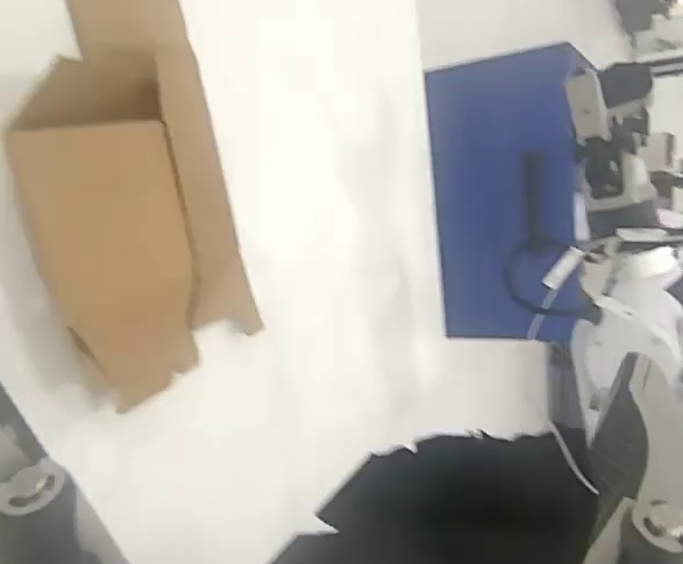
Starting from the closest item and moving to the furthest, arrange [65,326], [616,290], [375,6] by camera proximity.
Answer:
[65,326]
[616,290]
[375,6]

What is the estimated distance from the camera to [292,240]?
0.435m

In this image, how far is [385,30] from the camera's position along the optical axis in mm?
593

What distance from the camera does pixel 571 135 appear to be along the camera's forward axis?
2.425ft

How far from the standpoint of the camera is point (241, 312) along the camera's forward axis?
37.4 cm

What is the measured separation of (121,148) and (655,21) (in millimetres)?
7628

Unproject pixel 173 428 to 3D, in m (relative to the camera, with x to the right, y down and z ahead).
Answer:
(-0.098, 0.085, 0.320)

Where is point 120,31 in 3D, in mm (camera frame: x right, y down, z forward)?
(-116, -131, 302)

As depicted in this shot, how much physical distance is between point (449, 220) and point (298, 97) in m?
0.409

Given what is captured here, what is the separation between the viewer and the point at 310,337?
45.1 cm

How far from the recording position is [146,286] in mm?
287

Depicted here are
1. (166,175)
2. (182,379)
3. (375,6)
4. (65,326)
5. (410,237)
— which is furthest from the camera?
(410,237)

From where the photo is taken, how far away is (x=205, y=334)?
1.136ft

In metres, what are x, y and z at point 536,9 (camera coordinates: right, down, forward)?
(1.511, -2.101, 4.425)

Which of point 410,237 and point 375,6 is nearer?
point 375,6

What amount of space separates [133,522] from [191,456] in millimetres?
52

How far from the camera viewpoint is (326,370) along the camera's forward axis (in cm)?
47.2

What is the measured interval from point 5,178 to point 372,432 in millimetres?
399

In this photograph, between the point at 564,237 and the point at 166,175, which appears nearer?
the point at 166,175

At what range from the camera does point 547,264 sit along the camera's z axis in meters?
0.774

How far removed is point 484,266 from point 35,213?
2.160ft

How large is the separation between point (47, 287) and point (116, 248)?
0.036 metres
